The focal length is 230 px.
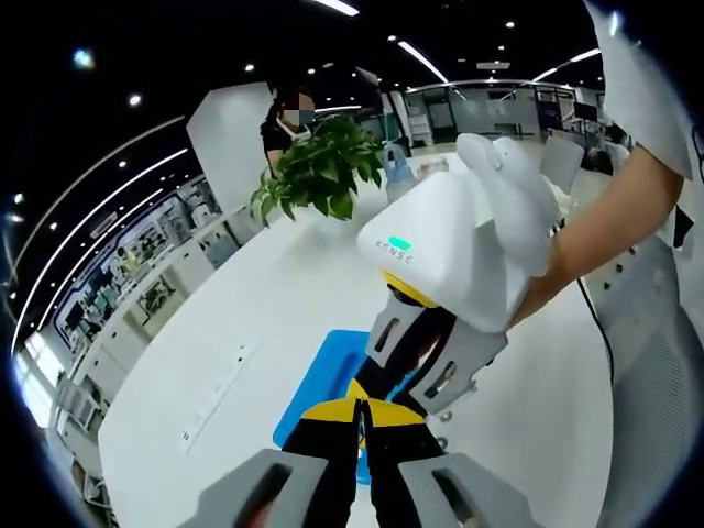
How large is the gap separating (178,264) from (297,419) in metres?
2.541

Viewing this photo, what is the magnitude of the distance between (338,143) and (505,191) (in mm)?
562

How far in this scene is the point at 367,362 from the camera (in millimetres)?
159

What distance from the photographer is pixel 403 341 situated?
144mm

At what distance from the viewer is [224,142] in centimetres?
219.7

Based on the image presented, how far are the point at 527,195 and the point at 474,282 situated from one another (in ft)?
0.119

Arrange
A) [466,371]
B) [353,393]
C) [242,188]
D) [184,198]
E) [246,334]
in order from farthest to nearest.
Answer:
[184,198] → [242,188] → [246,334] → [353,393] → [466,371]

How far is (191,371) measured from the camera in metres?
0.398

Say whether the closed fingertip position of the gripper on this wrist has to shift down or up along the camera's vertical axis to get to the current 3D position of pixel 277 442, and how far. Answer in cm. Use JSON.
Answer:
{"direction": "down", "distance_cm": 11.2}

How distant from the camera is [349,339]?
0.304 meters

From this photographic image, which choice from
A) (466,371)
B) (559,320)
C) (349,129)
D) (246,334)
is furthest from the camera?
(349,129)

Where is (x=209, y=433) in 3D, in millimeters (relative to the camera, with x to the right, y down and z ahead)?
(-259, 253, 263)

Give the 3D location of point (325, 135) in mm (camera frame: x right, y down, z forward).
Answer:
(-102, -386, 514)

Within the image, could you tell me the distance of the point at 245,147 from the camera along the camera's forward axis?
2299 mm

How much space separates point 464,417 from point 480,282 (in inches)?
8.48

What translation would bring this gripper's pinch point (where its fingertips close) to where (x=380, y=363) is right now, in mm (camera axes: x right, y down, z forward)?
(8, -4, 36)

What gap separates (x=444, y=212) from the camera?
77mm

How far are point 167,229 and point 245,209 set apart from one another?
3.882 ft

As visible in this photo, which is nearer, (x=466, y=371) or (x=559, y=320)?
(x=466, y=371)

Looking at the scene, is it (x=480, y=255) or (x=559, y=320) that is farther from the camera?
(x=559, y=320)

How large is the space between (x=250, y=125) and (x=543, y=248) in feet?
10.767

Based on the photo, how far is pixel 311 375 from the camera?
262 millimetres

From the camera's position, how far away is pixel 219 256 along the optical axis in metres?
3.127

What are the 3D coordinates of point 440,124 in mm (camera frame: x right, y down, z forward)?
(1807, -3736, 4328)

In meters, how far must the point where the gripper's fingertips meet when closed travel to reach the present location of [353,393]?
0.051

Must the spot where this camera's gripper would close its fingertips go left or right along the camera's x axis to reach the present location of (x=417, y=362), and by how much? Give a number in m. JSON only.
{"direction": "right", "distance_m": 0.034}

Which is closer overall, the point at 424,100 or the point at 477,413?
the point at 477,413
